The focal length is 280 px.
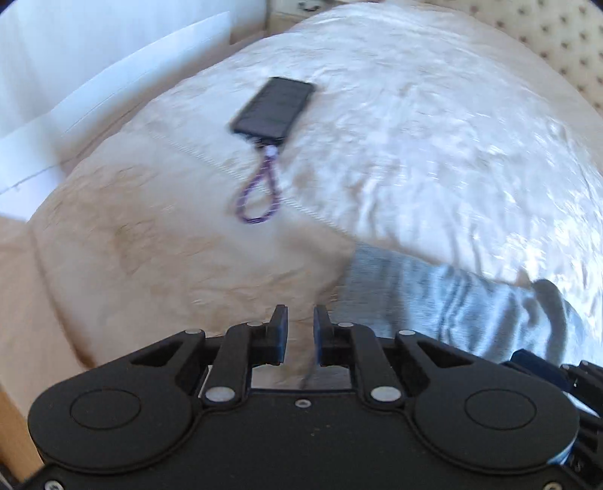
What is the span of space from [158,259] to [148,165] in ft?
0.43

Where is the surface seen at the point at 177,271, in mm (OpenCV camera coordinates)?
(-121, 21, 245)

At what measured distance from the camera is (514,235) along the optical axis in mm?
324

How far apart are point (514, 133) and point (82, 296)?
0.81 meters

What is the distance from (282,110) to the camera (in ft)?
1.20

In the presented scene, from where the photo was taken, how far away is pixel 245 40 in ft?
3.93

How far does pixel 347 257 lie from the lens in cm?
27.5

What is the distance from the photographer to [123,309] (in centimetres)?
22.0

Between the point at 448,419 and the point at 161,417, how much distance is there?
0.208ft

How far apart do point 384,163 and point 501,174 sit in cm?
23.3

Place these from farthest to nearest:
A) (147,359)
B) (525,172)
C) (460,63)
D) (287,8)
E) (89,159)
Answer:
1. (287,8)
2. (460,63)
3. (525,172)
4. (89,159)
5. (147,359)

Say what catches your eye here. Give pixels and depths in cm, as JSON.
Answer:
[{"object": "bed", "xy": [415, 113], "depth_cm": 40.8}, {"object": "dark phone", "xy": [273, 109], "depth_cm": 36.3}]

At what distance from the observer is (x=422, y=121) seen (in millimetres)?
401

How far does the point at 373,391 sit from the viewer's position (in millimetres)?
61

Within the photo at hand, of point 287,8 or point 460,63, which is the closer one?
point 460,63

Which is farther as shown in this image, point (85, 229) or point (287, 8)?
point (287, 8)

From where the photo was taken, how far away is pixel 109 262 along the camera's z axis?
0.24 metres

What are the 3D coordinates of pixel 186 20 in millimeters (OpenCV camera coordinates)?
(-526, -1003, 845)
